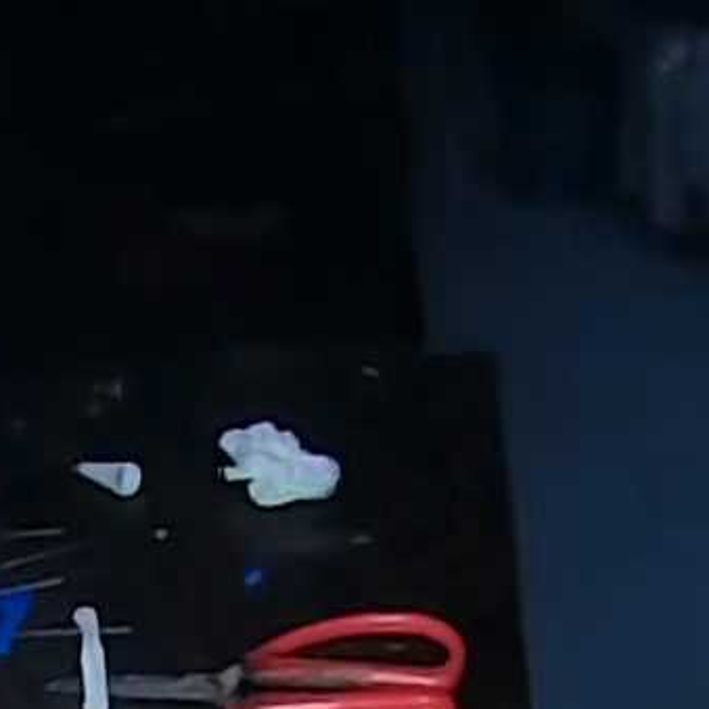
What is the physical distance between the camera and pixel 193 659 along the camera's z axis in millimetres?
495

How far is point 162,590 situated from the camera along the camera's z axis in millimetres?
535

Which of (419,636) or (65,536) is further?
(65,536)

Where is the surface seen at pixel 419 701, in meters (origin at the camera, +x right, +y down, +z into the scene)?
(0.022, 0.117, 0.466)

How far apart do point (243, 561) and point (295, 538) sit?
0.028 metres

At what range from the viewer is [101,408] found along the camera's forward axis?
0.659 meters

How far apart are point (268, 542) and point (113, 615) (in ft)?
0.287

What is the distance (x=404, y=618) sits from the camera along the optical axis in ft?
1.641

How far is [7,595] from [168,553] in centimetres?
6.7

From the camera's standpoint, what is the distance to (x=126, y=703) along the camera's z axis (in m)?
0.476

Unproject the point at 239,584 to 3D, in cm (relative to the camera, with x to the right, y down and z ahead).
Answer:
(-4.5, 9.0, 54.0)

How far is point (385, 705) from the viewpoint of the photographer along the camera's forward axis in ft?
1.528

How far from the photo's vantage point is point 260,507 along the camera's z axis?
23.32 inches

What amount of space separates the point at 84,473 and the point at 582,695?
1.444 m

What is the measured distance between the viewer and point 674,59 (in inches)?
85.38

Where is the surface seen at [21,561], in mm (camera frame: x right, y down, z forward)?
(-136, 84, 560)

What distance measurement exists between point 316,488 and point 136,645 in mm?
111

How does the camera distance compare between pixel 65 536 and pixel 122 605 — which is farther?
pixel 65 536

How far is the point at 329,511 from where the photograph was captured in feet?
1.931

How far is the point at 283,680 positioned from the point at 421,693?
0.160 feet
